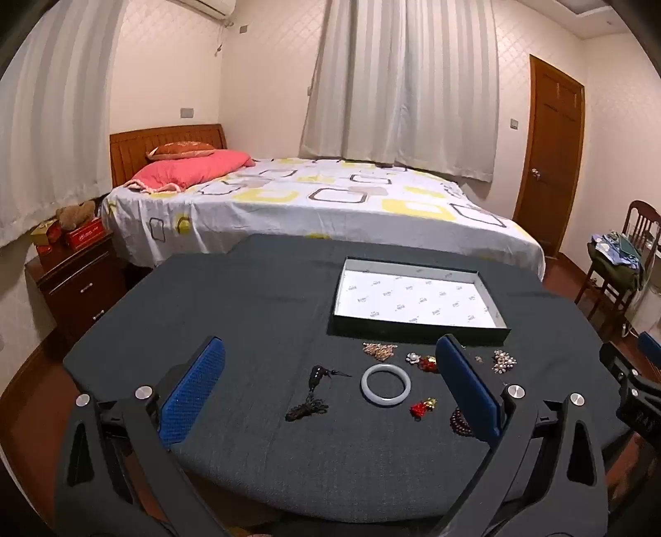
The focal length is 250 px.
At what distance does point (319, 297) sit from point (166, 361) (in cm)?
30.7

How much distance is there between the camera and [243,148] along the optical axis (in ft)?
6.98

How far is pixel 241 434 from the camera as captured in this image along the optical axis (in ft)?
0.79

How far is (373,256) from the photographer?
697 millimetres

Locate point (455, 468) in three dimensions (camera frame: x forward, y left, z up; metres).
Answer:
(0.201, -0.146, -0.236)

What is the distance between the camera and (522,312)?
457 mm

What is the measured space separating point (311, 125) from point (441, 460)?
2.23 m

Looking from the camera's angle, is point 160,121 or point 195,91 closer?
point 160,121

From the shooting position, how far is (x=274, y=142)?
2.08 meters

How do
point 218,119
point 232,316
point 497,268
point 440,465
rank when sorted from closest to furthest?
point 440,465 → point 232,316 → point 497,268 → point 218,119

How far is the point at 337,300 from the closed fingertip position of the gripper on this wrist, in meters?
0.33

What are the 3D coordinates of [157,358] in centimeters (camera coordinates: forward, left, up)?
(31.7, 27.5, -14.6)

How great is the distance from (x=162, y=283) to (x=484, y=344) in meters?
0.68

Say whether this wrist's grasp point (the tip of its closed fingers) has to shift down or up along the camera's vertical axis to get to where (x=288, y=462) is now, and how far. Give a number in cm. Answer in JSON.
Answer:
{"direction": "down", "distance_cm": 18.1}

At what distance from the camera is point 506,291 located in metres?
0.53

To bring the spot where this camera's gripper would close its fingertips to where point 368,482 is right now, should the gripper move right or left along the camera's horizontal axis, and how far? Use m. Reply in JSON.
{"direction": "right", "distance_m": 0.041}

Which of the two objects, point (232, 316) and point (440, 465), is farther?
point (232, 316)

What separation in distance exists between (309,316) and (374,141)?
185.8 centimetres

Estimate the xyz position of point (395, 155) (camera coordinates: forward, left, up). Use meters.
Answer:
(1.914, -0.530, 0.915)

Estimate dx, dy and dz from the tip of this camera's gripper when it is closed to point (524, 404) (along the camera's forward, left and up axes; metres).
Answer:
(-0.076, -0.062, -0.009)

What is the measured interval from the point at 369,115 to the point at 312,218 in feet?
4.84

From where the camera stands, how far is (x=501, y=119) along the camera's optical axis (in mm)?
1585

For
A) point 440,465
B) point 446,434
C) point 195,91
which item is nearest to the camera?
point 440,465

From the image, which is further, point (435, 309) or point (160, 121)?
point (160, 121)

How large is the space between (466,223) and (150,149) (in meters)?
1.83

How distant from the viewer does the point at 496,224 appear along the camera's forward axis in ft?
2.62

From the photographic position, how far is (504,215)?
2.01m
